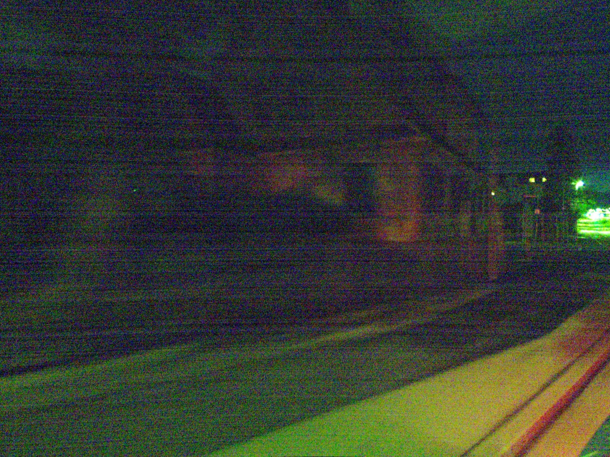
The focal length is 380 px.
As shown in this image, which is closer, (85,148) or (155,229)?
(85,148)

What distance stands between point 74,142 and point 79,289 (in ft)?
6.82

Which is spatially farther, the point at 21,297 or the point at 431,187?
the point at 431,187

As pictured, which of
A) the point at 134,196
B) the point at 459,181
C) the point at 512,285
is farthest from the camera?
the point at 459,181

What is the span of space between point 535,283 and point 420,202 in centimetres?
424

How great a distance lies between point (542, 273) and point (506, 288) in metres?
3.88

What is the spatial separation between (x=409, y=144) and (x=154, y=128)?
26.3ft

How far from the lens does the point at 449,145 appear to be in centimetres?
1313

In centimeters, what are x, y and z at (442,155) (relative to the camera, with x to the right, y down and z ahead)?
(534, -269, 1438)

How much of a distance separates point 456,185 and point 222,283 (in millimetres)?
13193

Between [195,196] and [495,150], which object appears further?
[195,196]

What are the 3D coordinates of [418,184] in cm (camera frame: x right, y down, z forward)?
(367, -135, 1205)

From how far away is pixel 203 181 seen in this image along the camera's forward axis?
48.0ft

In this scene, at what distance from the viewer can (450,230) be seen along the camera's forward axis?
1545 cm

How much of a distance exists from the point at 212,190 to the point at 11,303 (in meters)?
7.26

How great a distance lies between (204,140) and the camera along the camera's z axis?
14.3 m

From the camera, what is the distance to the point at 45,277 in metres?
6.26

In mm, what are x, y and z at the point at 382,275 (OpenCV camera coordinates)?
(1615, 946, 7760)

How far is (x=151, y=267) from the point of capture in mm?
8174

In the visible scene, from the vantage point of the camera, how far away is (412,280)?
742cm

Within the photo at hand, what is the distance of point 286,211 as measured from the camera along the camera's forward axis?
11452 millimetres

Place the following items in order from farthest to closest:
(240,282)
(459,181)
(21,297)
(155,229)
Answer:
(459,181), (155,229), (240,282), (21,297)

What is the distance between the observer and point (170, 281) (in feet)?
22.8
